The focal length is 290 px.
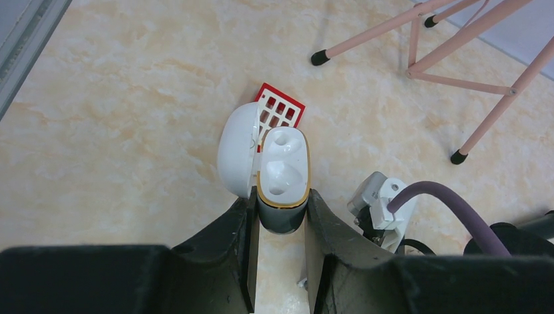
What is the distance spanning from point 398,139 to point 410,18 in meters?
0.188

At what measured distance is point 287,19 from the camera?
0.455 meters

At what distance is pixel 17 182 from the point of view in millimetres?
289

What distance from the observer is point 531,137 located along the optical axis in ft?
1.952

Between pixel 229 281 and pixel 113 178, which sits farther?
pixel 113 178

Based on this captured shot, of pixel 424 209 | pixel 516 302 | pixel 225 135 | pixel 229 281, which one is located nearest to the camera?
pixel 516 302

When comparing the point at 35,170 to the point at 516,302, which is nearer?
the point at 516,302

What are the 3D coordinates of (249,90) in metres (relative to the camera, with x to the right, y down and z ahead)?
(-0.037, -0.092, 0.401)

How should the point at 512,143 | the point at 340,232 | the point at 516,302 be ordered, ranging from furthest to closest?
1. the point at 512,143
2. the point at 340,232
3. the point at 516,302

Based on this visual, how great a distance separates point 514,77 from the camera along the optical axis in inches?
24.76

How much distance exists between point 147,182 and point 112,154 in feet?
0.159

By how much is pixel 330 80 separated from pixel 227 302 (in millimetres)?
428

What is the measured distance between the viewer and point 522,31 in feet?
2.043

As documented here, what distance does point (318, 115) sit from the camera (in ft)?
1.406

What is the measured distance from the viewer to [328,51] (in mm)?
423

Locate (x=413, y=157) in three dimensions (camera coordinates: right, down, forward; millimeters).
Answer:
(225, 0, 471)

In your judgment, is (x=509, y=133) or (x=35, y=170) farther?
(x=509, y=133)

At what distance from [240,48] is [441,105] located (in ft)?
1.239

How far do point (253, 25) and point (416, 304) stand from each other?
0.456 m

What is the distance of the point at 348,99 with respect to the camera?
45.5 centimetres

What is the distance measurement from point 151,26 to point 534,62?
481mm

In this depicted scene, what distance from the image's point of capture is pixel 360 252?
0.230 ft

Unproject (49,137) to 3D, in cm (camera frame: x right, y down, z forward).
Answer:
(-24.3, -2.0, 30.7)
